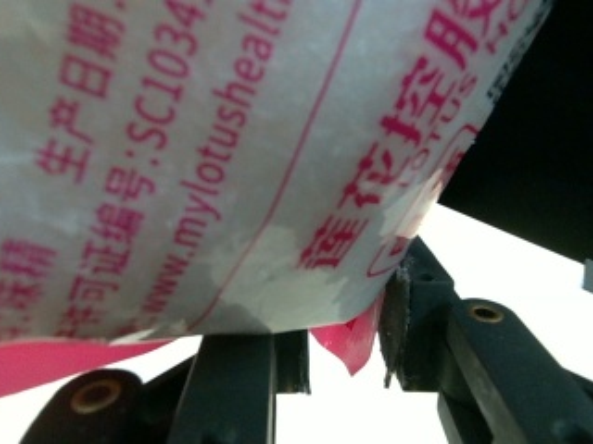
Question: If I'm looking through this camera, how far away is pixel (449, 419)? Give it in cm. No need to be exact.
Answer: 7 centimetres.

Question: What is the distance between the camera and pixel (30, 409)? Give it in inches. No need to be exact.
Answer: 6 inches.

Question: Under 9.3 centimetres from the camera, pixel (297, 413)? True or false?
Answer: False.

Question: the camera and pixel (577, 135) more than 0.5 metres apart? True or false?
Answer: False.

